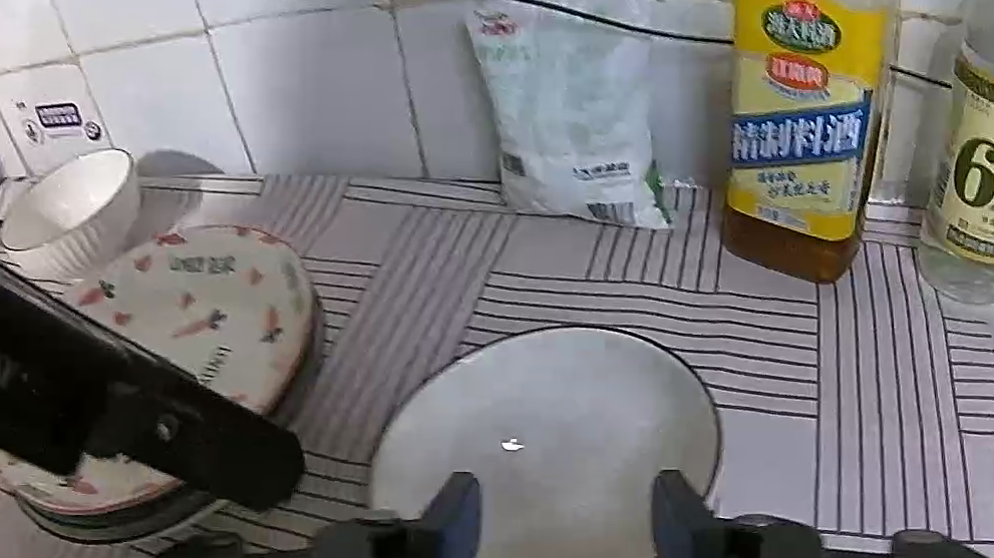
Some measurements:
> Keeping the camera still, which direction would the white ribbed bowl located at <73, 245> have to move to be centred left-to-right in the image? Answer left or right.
right
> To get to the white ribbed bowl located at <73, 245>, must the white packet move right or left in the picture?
left
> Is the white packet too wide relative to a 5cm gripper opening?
yep
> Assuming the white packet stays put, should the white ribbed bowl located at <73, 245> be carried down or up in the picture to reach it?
up
